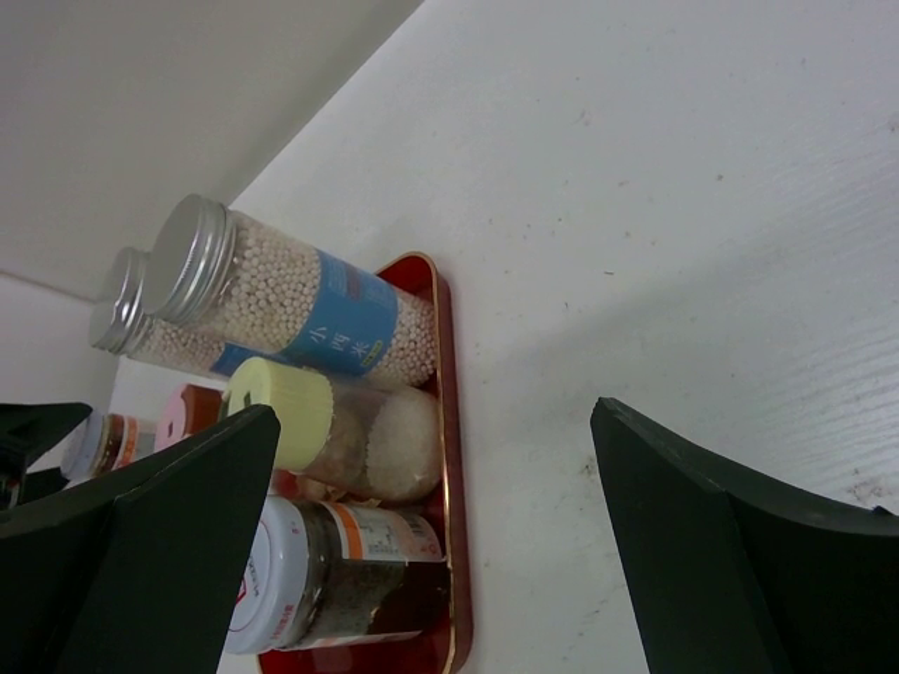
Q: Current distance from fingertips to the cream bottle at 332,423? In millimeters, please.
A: 111 millimeters
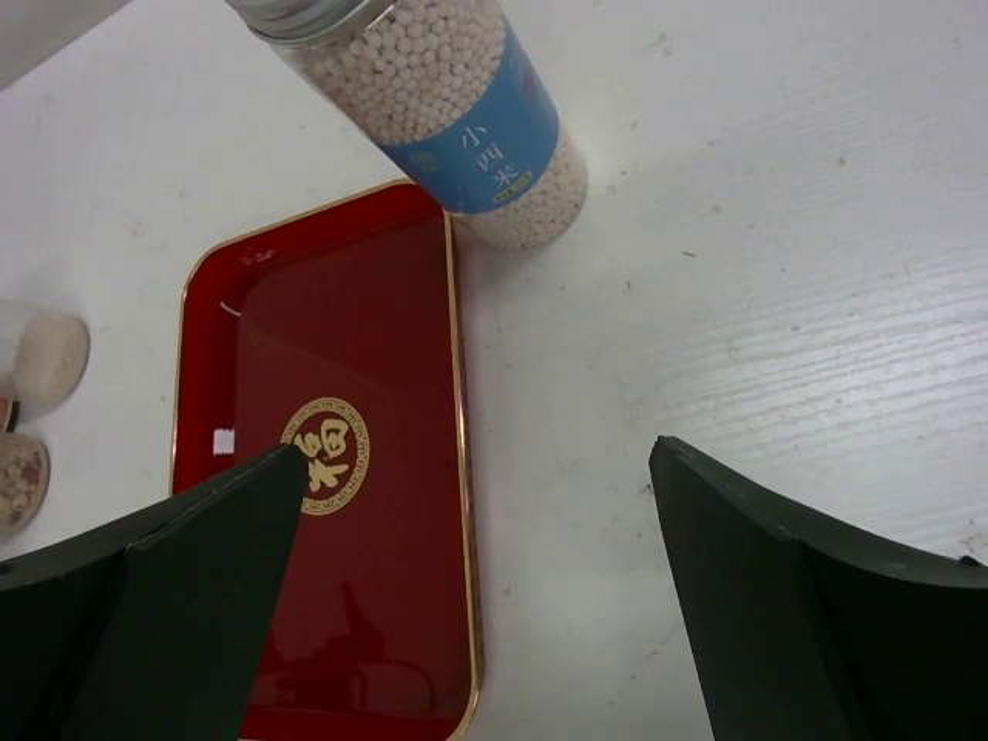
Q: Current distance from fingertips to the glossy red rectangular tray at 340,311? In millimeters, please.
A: 178 millimeters
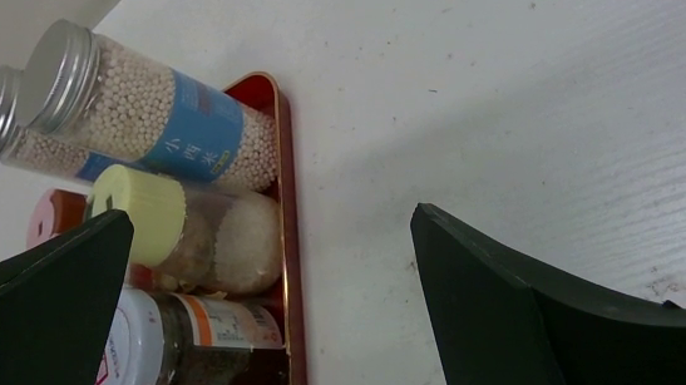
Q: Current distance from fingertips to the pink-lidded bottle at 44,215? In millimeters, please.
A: 204 millimeters
